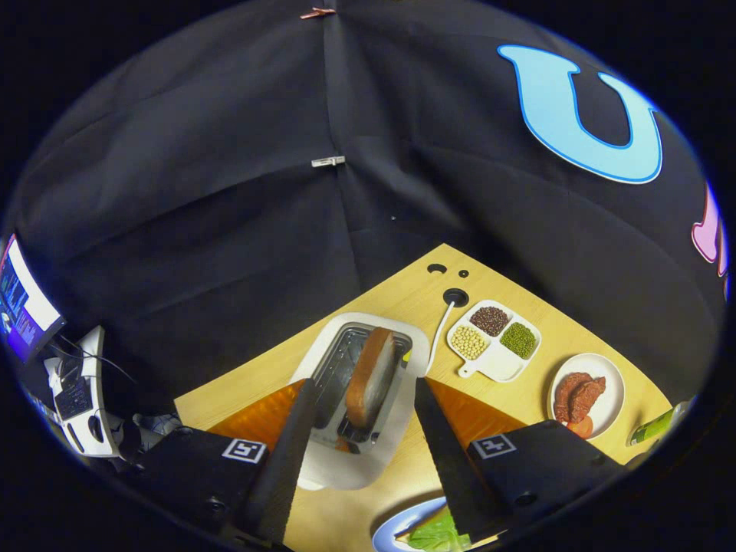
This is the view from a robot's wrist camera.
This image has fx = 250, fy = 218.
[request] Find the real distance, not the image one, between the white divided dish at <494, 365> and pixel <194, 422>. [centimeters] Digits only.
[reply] 56.6
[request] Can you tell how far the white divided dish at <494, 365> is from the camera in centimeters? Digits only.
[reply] 36.6
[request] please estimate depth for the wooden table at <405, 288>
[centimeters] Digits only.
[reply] 56.3
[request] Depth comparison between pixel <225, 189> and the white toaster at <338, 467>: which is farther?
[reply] pixel <225, 189>
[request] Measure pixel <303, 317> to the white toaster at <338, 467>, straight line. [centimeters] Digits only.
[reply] 82.8
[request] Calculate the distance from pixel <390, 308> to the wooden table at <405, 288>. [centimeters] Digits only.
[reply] 7.5
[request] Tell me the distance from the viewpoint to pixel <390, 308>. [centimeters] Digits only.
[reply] 51.7
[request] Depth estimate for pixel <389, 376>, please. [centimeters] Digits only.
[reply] 22.8
